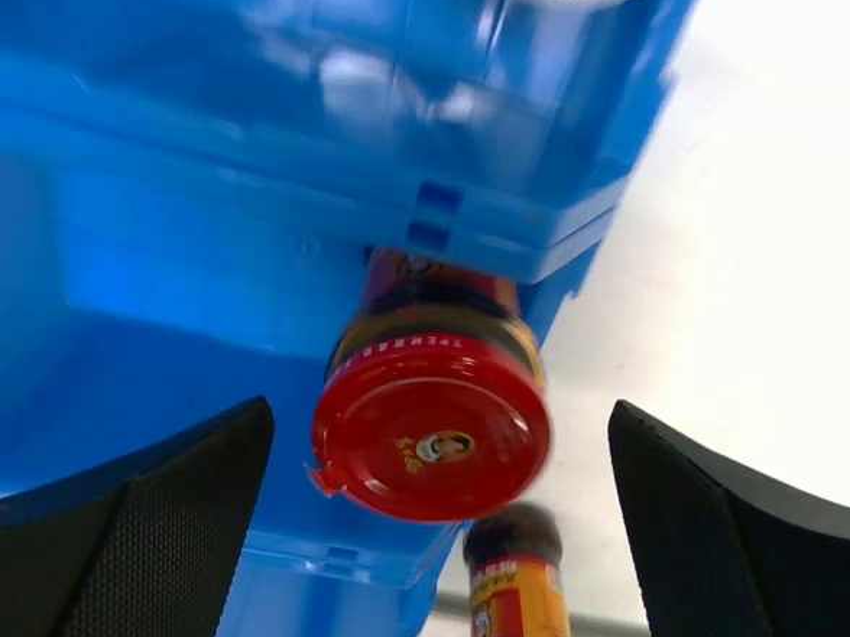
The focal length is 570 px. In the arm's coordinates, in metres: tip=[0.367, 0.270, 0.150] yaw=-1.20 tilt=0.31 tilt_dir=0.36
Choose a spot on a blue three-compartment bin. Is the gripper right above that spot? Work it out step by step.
Blue three-compartment bin: at (210, 150)
Where the gripper would land: (439, 411)
Error right in the image ≈ -0.054 m
Error up in the image ≈ 0.062 m
Image right, in the arm's axes = (cos(yaw), sin(yaw)) = (cos(-1.20), sin(-1.20)) = (0.362, -0.932)
Image up, in the arm's axes = (-sin(yaw), cos(yaw)) = (0.932, 0.362)
Move = error right × image right + error up × image up = -0.054 × (0.362, -0.932) + 0.062 × (0.932, 0.362) = (0.038, 0.073) m
New position = tip + move = (0.367, 0.270) + (0.038, 0.073) = (0.405, 0.343) m
Length of the move = √(0.038² + 0.073²) = 0.082 m
Lined up (within 0.02 m)? 0.082 ≥ 0.02, so no
